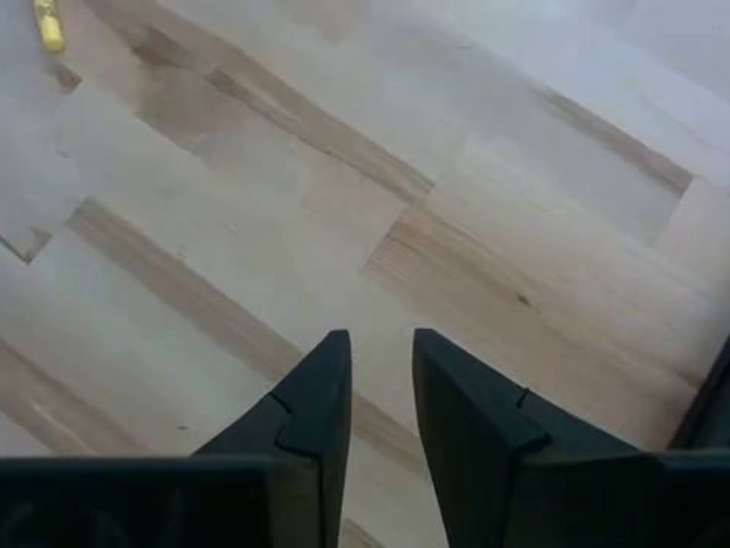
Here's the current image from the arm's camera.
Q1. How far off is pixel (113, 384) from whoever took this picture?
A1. Approximately 216mm.

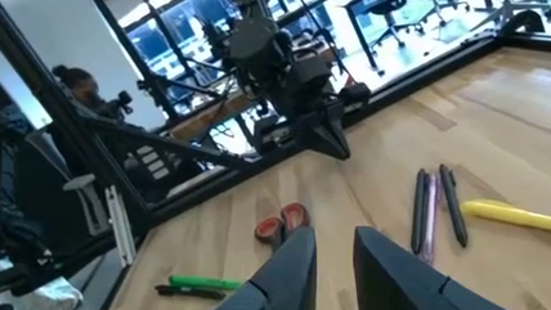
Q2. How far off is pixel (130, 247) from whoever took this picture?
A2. Approximately 733mm.

